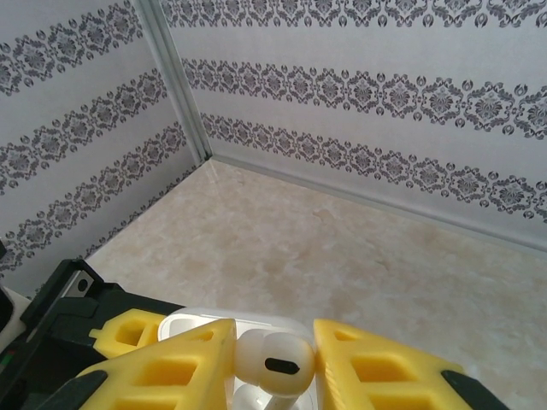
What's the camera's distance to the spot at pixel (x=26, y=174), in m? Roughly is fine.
0.61
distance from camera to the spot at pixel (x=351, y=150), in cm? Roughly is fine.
63
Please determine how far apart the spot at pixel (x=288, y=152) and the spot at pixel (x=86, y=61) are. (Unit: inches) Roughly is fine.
17
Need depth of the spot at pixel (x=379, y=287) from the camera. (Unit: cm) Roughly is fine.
51
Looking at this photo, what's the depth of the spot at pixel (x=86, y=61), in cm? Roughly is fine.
63
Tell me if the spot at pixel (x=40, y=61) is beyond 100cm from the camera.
Nope
